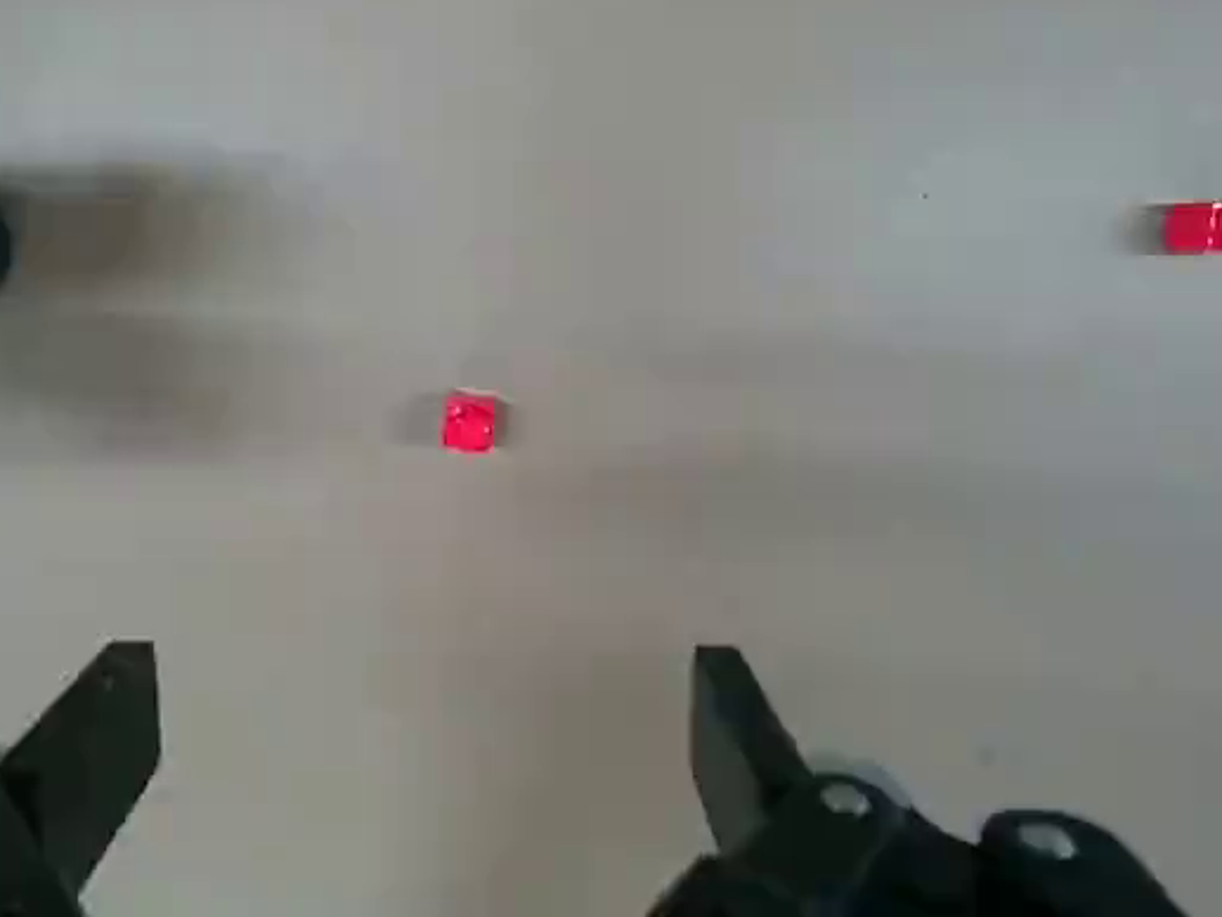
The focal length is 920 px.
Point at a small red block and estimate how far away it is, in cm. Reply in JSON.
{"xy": [471, 414], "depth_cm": 57.2}
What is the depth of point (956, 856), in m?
0.095
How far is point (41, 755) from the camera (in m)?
0.108
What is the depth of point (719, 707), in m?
0.119
